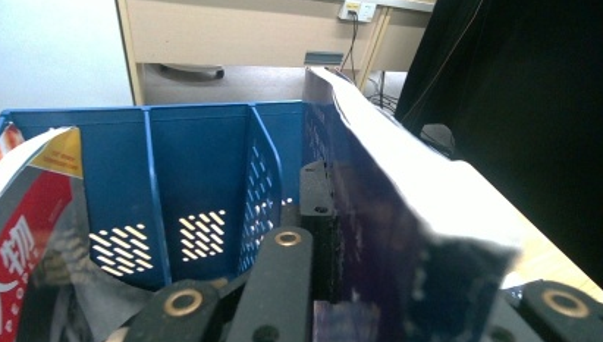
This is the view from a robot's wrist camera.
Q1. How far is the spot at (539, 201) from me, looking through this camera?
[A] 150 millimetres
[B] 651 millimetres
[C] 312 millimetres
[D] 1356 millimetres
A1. [D]

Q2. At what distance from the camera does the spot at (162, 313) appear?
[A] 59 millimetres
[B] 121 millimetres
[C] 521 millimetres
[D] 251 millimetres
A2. [A]

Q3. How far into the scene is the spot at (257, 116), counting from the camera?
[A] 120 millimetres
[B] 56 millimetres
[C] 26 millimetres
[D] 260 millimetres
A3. [D]

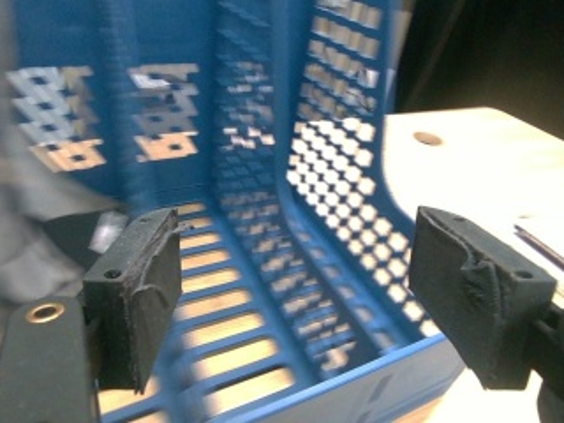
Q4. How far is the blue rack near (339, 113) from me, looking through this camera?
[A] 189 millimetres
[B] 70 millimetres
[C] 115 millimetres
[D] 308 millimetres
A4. [D]

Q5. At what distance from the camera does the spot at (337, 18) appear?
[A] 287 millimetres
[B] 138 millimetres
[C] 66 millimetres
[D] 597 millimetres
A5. [A]

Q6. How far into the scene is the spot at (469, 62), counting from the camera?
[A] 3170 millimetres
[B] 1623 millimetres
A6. [B]

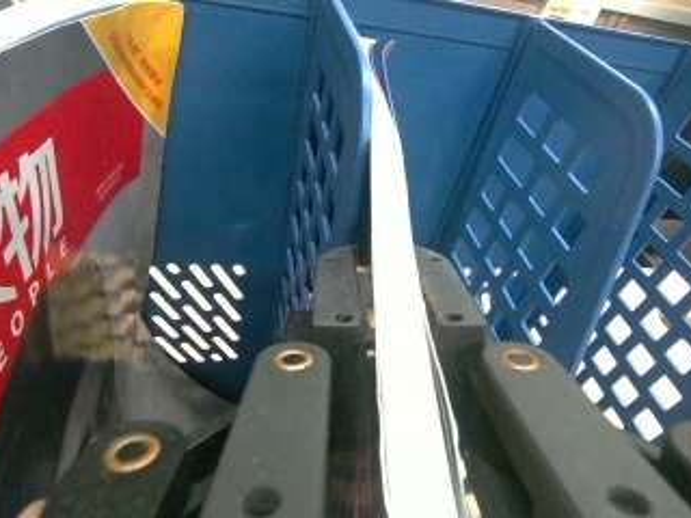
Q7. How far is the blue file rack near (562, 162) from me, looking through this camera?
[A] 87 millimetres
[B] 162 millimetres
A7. [B]

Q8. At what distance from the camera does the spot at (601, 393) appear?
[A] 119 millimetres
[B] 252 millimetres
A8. [B]

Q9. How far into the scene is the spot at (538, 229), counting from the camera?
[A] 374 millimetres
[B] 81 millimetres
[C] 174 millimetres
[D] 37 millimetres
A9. [C]

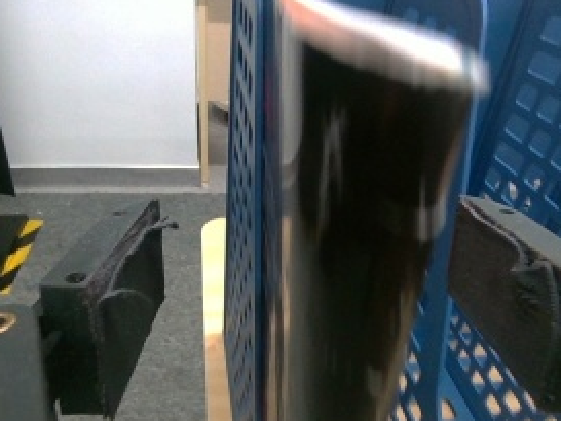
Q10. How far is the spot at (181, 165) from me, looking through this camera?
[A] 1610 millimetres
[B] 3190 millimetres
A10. [A]

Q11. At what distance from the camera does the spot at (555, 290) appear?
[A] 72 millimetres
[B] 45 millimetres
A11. [A]

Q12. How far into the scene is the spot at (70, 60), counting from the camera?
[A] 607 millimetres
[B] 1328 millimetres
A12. [B]

